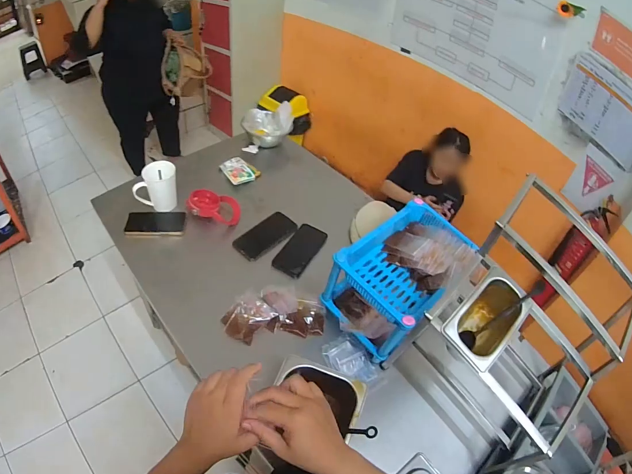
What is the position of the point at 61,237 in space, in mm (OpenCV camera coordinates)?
(-1444, -16, 1649)

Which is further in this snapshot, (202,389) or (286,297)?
(286,297)

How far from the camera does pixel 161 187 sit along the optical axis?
2.747 ft

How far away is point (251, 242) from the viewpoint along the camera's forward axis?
0.88m

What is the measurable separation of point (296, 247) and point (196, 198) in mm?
295

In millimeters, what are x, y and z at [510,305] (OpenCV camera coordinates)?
(401, 128, 630)

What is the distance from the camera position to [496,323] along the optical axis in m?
0.61

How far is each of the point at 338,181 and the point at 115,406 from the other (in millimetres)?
1235

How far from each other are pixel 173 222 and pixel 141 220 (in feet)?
0.30

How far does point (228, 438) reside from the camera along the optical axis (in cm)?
34.3

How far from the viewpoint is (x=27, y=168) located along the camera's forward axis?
2.01m

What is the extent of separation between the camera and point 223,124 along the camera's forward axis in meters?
2.42

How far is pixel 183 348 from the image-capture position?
2.220ft

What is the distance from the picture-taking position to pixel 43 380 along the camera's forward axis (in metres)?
1.13

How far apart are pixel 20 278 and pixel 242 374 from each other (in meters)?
1.83

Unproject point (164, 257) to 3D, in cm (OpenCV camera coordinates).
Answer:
(-36.0, 4.7, 79.4)

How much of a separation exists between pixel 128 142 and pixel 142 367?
1304 millimetres

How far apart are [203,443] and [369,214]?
0.73m

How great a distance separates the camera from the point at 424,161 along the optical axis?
5.657 ft
